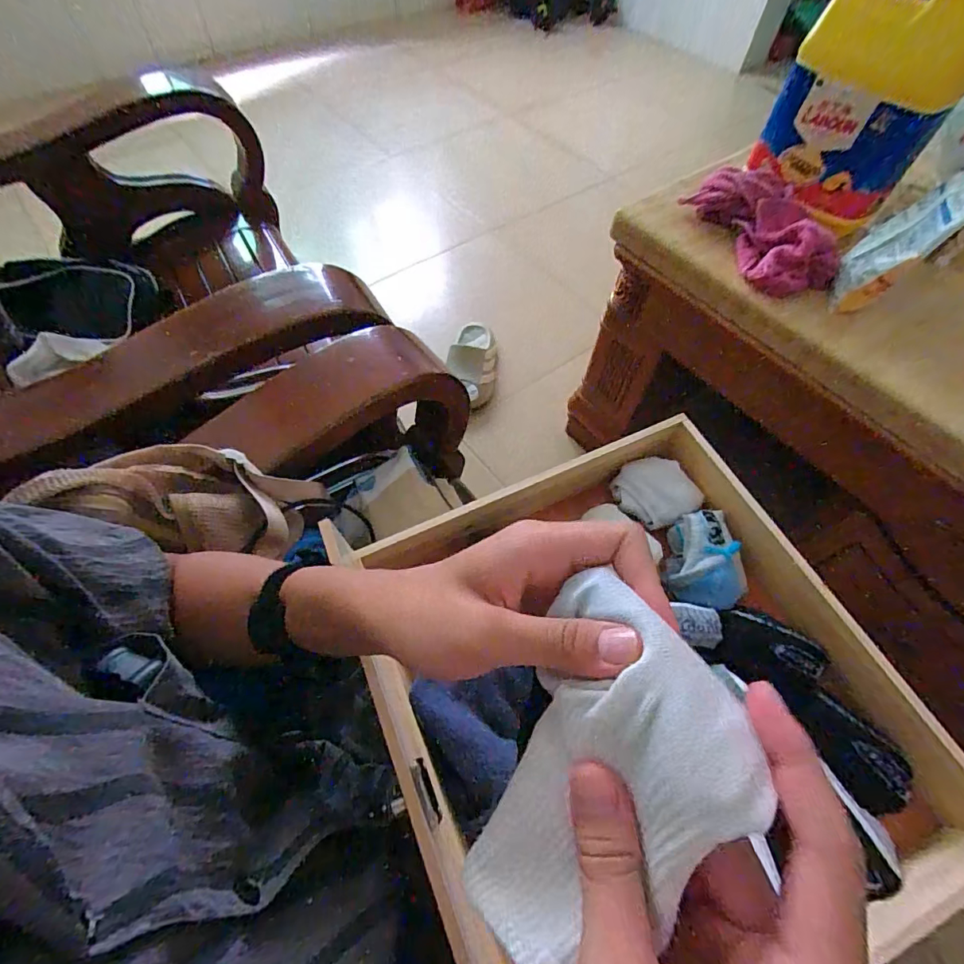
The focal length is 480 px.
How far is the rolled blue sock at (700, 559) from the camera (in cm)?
48.1
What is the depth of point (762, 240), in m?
0.673
